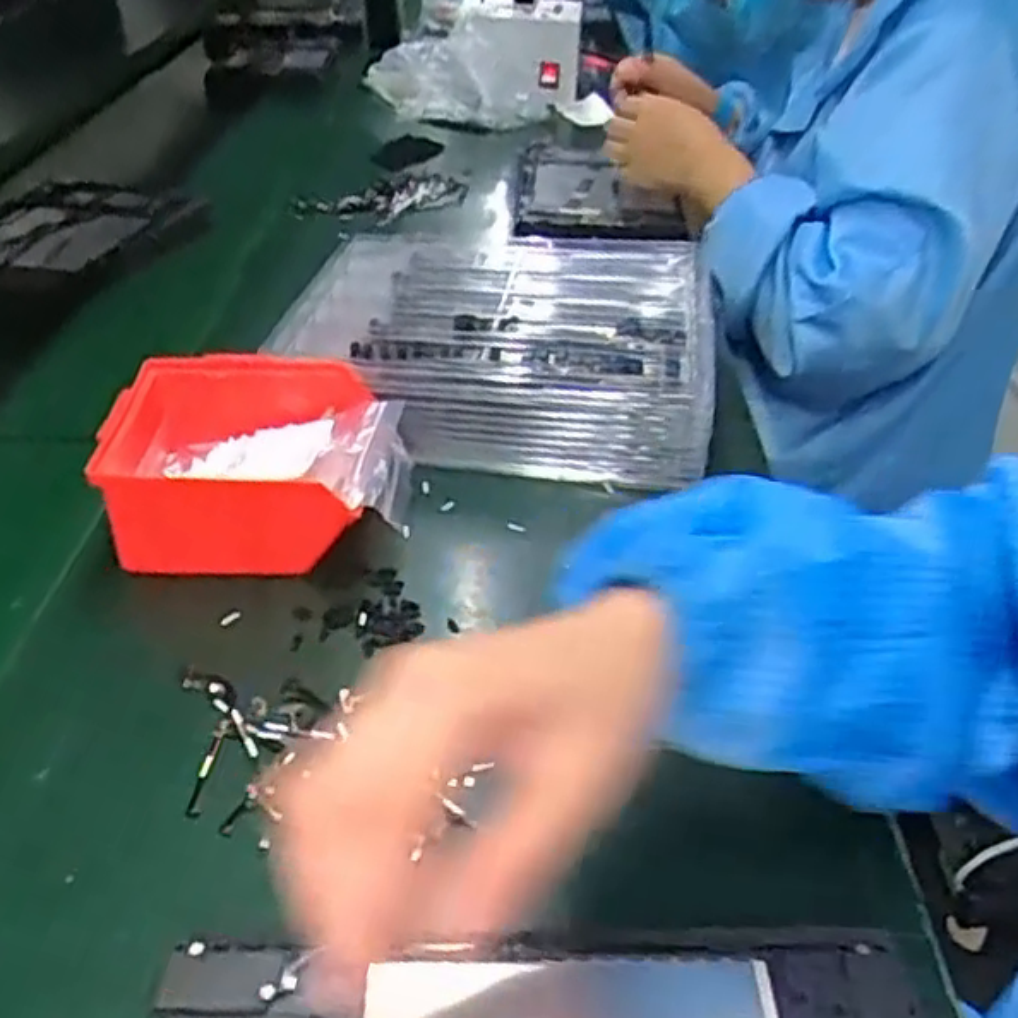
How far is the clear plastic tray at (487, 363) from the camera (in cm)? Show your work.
Edges: (263, 349), (714, 363)
Actual size: about 31.1 cm
Apparent size = sqrt((714 - 263)^2 + (363 - 349)^2) = 451 px
Focal length: about 1030 px
Depth = focal length * actual size / apparent size = 1030 * 31.1 / 451 = 71.0 cm
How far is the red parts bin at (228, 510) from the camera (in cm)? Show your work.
Edges: (105, 508), (361, 510)
Actual size: about 14.1 cm
Apparent size = sqrt((361 - 105)^2 + (510 - 508)^2) = 256 px
Depth = focal length * actual size / apparent size = 1030 * 14.1 / 256 = 56.7 cm
